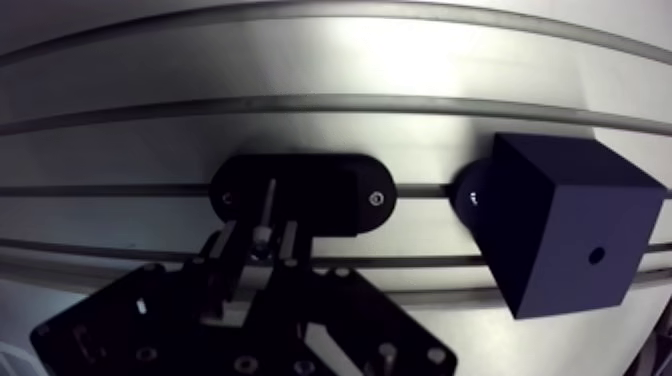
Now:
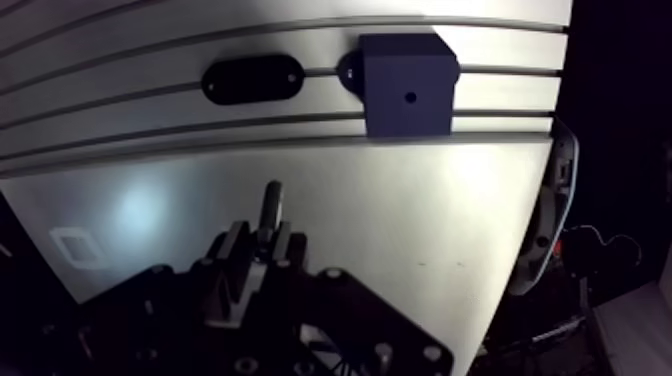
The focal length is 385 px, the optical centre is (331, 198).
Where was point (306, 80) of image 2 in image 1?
[398, 203]
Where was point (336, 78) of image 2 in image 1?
[445, 202]
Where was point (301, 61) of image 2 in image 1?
[392, 169]
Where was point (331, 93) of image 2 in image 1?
[432, 225]
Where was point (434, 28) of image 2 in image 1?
[595, 132]
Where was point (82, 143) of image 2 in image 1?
[24, 243]
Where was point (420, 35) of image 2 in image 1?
[582, 143]
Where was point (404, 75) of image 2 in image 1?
[599, 219]
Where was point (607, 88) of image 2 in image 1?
hidden
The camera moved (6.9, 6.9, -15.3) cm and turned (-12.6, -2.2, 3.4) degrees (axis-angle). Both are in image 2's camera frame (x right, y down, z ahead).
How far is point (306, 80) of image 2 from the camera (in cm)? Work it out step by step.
Same point in image 1: (398, 203)
Lens distortion: small
With the camera's turn undone = (398, 203) rotated by (12.6, 2.2, -3.4) degrees = (413, 112)
Disparity in x = 413 - 306 = 107 px
Pixels from centre = 413 - 331 = 82 px
Depth = (focal length × move right - pixels from centre × move ahead) / disparity = (385 × 6.9 - 82 × (-15.3)) / 107 = (2656.5 - (-1254.6)) / 107 = 3911.1 / 107 = 36.6 cm
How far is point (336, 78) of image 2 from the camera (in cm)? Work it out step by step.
Same point in image 1: (445, 202)
Lens distortion: small
With the camera's turn undone = (445, 202) rotated by (12.6, 2.2, -3.4) degrees = (462, 108)
Disparity in x = 462 - 336 = 126 px
Pixels from centre = 462 - 331 = 131 px
Depth = (focal length × move right - pixels from centre × move ahead) / disparity = (385 × 6.9 - 131 × (-15.3)) / 126 = (2656.5 - (-2004.3)) / 126 = 4660.8 / 126 = 37.0 cm
